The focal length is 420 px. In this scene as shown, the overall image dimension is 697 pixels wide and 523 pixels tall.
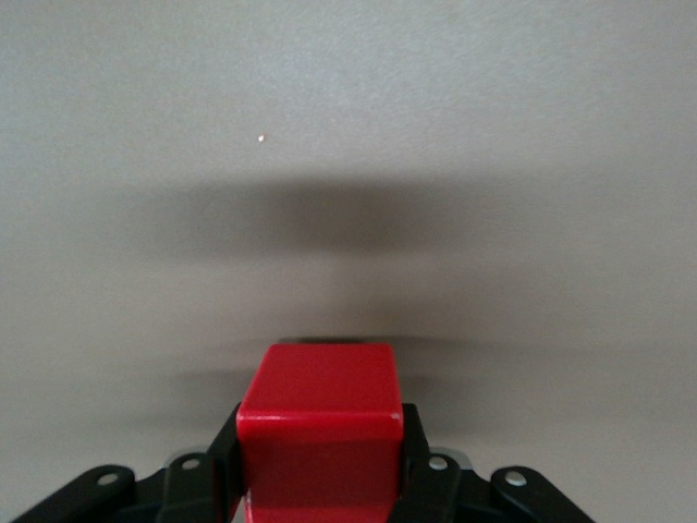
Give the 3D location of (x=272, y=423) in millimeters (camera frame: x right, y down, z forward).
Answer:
(-23, 45, 121)

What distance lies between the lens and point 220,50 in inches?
5.70

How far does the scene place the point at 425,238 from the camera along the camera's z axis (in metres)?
0.162

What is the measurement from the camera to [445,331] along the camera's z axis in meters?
0.173

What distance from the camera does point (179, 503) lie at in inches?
3.61

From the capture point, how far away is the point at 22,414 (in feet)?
0.615

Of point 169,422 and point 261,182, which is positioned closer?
point 261,182

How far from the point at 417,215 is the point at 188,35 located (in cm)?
10.2

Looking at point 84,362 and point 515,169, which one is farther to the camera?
point 84,362

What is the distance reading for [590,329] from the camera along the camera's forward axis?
0.171 metres

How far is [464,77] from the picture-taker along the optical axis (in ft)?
0.479

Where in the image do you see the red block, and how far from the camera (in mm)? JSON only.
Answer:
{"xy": [320, 430], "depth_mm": 122}

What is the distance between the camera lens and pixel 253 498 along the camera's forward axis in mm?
127

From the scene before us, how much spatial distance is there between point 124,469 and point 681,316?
0.205 metres

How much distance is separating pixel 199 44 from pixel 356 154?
0.066 metres

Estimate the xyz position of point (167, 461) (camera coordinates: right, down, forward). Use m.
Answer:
(-0.085, 0.090, 0.193)

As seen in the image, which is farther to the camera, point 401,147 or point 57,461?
point 57,461

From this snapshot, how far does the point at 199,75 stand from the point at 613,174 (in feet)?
0.504
